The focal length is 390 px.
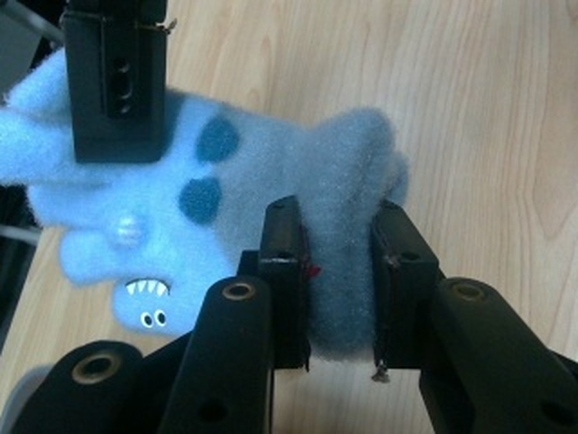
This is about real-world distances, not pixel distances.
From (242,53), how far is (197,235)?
0.289 m

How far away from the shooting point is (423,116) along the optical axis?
25.0 cm

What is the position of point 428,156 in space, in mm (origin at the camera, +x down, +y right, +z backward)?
(-38, 87, -242)

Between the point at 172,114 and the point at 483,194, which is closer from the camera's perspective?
the point at 172,114

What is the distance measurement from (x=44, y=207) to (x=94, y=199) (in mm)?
20

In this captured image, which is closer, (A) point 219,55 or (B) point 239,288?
(B) point 239,288

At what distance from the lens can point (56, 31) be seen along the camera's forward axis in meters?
1.447

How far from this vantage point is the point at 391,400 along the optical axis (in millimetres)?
217

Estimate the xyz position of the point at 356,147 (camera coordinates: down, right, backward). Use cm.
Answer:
(-1.6, 1.6, -9.1)

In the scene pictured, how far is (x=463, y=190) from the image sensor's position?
22.6 centimetres

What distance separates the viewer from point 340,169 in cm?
9.0

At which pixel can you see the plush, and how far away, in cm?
[183,190], 10.3 cm

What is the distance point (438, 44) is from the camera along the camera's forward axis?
0.258 meters

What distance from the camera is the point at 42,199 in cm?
12.3

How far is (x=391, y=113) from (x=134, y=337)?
26.7cm

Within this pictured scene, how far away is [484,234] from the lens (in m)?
0.215

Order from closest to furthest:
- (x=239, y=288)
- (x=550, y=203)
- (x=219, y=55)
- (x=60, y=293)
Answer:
(x=239, y=288) → (x=550, y=203) → (x=219, y=55) → (x=60, y=293)

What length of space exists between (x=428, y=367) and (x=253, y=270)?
38mm
